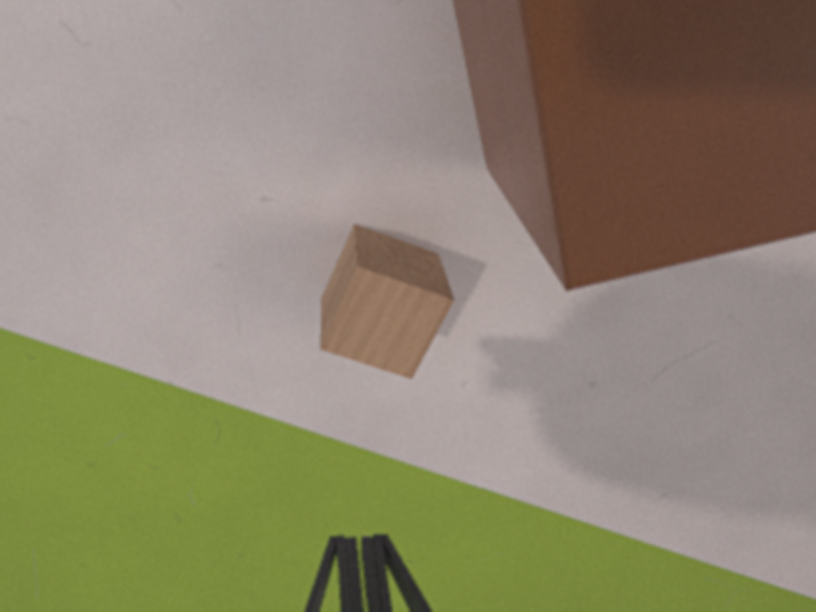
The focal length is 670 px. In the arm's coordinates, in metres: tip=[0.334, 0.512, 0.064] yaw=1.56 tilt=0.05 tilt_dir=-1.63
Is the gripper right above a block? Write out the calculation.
Block: at (654, 63)
Spot straight below the gripper: (346, 307)
Gap right in the picture ≈ 0.044 m
Gap up in the picture ≈ 0.084 m
Picture right, in the arm's axes = (cos(yaw), sin(yaw)) = (cos(1.56), sin(1.56)) = (0.011, 1.000)
Picture up, in the arm's axes = (-sin(yaw), cos(yaw)) = (-1.000, 0.011)
Move = gap right × picture right + gap up × picture up = 0.044 × (0.011, 1.000) + 0.084 × (-1.000, 0.011) = (-0.084, 0.045) m
Target = tip + move = (0.334, 0.512) + (-0.084, 0.045) = (0.250, 0.557) m
Distance to move = √((-0.084)² + 0.045²) = 0.095 m
Lined up (within 0.02 m)? 0.095 ≥ 0.02, so no
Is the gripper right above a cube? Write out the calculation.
Cube: at (383, 301)
Spot straight below the gripper: (346, 307)
Gap right in the picture ≈ 0.008 m
Gap up in the picture ≈ 0.017 m
Picture right, in the arm's axes = (cos(yaw), sin(yaw)) = (cos(1.56), sin(1.56)) = (0.011, 1.000)
Picture up, in the arm's axes = (-sin(yaw), cos(yaw)) = (-1.000, 0.011)
Move = gap right × picture right + gap up × picture up = 0.008 × (0.011, 1.000) + 0.017 × (-1.000, 0.011) = (-0.017, 0.008) m
Target = tip + move = (0.334, 0.512) + (-0.017, 0.008) = (0.317, 0.520) m
Distance to move = √((-0.017)² + 0.008²) = 0.019 m
Lined up (within 0.02 m)? 0.019 < 0.02, so yes
